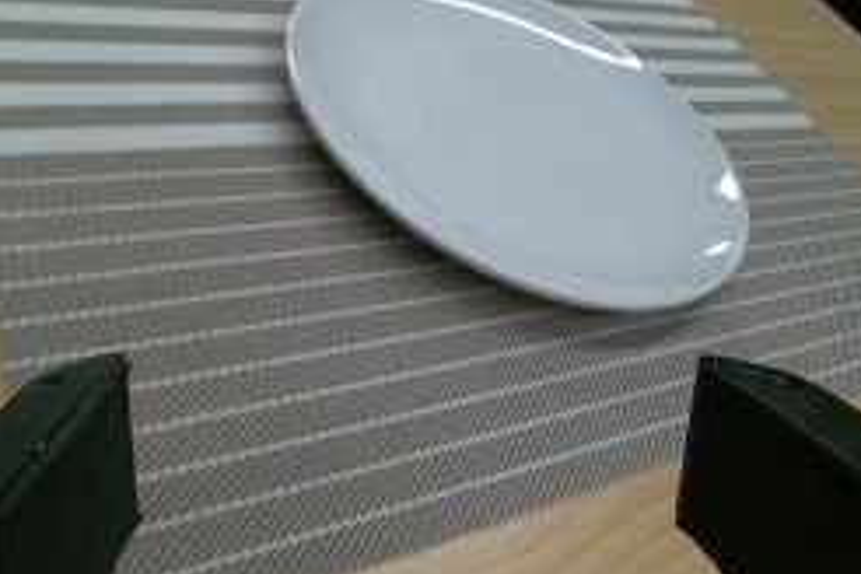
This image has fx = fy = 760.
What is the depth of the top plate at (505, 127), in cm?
29.4
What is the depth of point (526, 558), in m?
0.207
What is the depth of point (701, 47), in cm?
44.8
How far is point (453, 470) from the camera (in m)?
0.216
